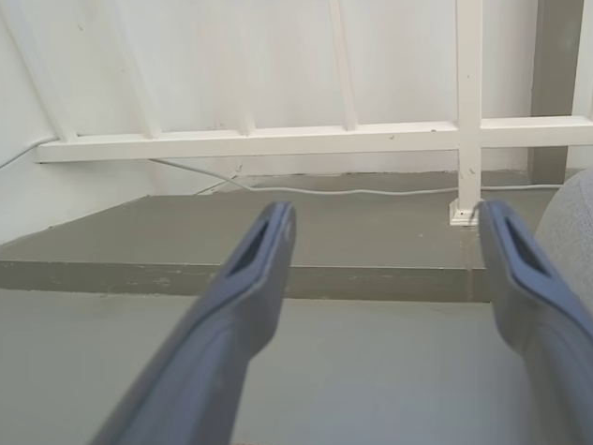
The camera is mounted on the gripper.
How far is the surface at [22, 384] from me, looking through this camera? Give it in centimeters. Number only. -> 82
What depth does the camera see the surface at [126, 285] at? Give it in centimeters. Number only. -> 94
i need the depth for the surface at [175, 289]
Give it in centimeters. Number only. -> 91
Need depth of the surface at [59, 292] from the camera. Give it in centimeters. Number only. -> 100
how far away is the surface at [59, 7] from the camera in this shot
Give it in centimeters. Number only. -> 89
